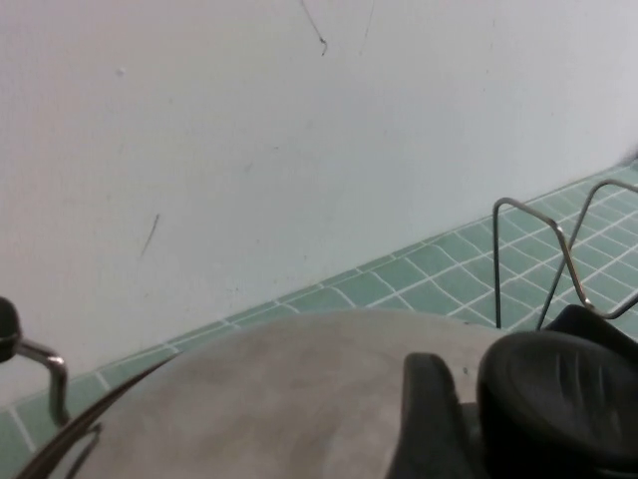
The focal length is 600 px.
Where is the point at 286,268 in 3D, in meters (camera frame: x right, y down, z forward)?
(-0.022, 0.016, 0.461)

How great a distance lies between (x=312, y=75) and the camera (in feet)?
1.21

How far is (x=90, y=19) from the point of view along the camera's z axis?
26.2 cm

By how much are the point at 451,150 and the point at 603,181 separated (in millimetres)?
412

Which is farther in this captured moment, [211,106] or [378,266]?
[378,266]

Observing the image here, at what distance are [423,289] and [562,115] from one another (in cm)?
27.8

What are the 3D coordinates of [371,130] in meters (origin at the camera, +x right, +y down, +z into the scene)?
(0.041, -0.086, 0.441)

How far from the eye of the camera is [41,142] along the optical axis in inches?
10.88

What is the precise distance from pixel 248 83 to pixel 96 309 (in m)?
0.16

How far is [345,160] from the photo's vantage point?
439mm

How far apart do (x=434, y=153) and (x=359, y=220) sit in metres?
0.09

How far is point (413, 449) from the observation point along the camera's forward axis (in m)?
0.08

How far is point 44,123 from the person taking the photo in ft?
0.90

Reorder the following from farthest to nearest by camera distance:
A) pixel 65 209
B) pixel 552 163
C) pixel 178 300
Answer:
pixel 552 163 → pixel 178 300 → pixel 65 209

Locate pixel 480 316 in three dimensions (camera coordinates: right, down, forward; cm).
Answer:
(14.2, 5.9, 51.8)

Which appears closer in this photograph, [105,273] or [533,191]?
[105,273]

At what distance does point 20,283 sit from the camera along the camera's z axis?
31.0 centimetres

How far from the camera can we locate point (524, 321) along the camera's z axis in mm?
524

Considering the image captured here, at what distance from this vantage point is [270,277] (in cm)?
45.2

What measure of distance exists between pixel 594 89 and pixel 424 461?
2.316 feet

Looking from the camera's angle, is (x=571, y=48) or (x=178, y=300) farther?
(x=571, y=48)

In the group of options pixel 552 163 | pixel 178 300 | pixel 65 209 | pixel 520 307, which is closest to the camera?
pixel 65 209
